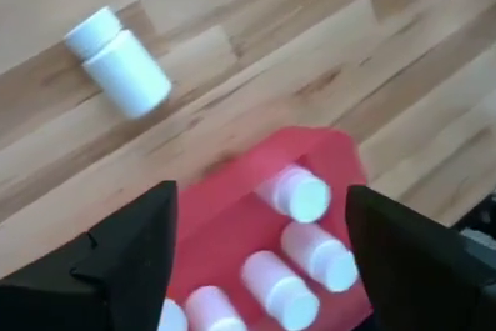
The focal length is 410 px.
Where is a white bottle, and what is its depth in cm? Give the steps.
Position in the image: (119, 63)
Opposite edges: (84, 21), (155, 107)
Size in pixels = √((155 − 84)² + (107 − 21)²) = 112 px
Physical size ≈ 7.0 cm
Distance from the camera = focal length × physical size ÷ size in pixels = 410 × 7.0 ÷ 112 = 25.6 cm
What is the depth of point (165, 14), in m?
0.31
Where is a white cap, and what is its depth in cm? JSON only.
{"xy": [171, 330], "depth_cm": 29.3}
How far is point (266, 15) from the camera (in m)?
0.34
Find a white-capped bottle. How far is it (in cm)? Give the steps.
Position in the image: (312, 247)
Opposite edges: (287, 225), (353, 283)
Size in pixels = √((353 − 287)² + (283 − 225)²) = 88 px
Physical size ≈ 7.7 cm
Distance from the camera = focal length × physical size ÷ size in pixels = 410 × 7.7 ÷ 88 = 35.9 cm
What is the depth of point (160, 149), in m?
0.33
